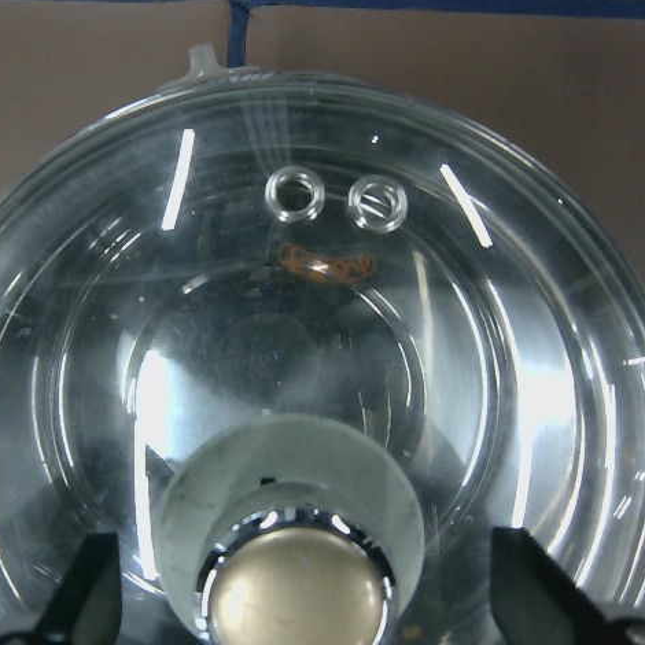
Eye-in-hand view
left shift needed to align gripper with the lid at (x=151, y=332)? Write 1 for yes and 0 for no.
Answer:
1
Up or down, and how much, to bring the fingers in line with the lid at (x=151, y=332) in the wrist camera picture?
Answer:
That's 37mm up, gripper frame.
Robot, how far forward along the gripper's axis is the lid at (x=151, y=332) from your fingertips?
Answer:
124mm ahead.
